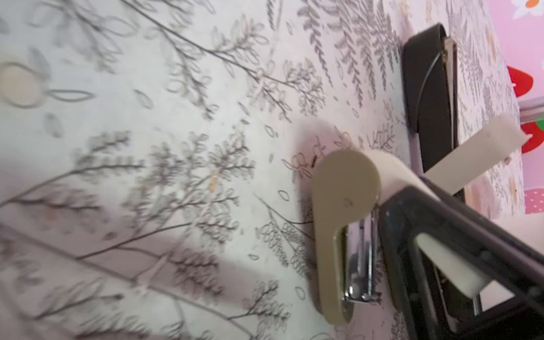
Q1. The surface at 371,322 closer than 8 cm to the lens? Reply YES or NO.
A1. NO

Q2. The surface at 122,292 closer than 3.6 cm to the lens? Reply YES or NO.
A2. NO

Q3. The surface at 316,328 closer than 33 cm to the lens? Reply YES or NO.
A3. YES

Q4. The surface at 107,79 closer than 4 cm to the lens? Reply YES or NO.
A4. NO

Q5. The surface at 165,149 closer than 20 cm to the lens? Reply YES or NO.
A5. YES

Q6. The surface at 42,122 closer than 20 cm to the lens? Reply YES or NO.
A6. YES

